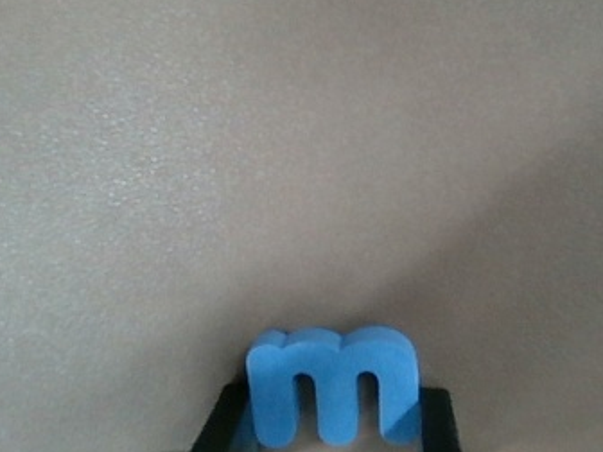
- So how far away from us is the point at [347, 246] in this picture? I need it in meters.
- 0.151 m
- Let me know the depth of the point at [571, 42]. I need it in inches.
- 5.4 in
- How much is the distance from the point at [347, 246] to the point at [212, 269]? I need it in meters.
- 0.030 m
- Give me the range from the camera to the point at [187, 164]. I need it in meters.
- 0.151 m
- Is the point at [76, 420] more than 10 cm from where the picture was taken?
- Yes
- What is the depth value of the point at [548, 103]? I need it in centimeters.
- 14.0 cm
